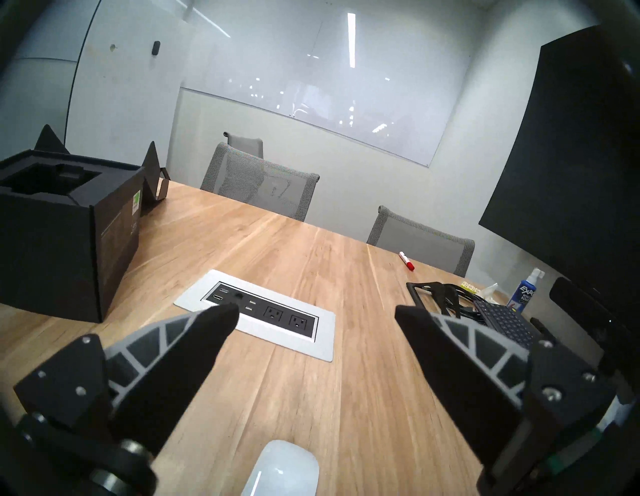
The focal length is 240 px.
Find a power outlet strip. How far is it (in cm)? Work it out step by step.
Location: (294, 324)
Endpoints: (190, 286), (333, 338)
Apparent span = sqrt((333 - 190)^2 + (338 - 286)^2) = 152 px
Actual span: about 24.8 cm
Depth = focal length * actual span / apparent span = 240 * 24.8 / 152 = 39.2 cm
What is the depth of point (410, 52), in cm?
205.0
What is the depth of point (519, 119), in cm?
111.3
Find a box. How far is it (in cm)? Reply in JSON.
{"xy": [85, 207], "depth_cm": 20.0}
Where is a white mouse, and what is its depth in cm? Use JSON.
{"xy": [285, 469], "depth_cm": 17.9}
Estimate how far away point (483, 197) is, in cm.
130.5
